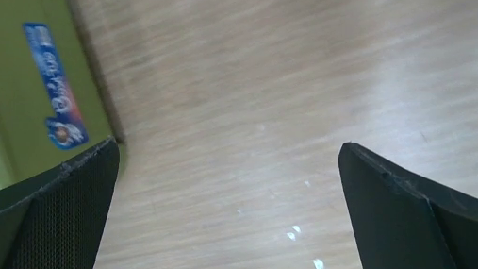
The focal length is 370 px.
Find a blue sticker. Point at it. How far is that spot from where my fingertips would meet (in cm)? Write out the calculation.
Where the fingertips would meet: at (232, 148), depth ≈ 14.9 cm
Blue sticker: at (56, 87), depth ≈ 32.4 cm
Forward = object depth − fingertip depth = 32.4 − 14.9 = 17.5 cm
Right of the fingertips ≈ -15.9 cm
Down from the fingertips ≈ -3.2 cm
Straight-line distance = √(forward² + right² + down²) = √(17.5² + (-15.9)² + (-3.2)²) = 23.9 cm
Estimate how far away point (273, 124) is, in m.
0.373
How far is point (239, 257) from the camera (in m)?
0.407
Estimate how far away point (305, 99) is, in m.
0.360
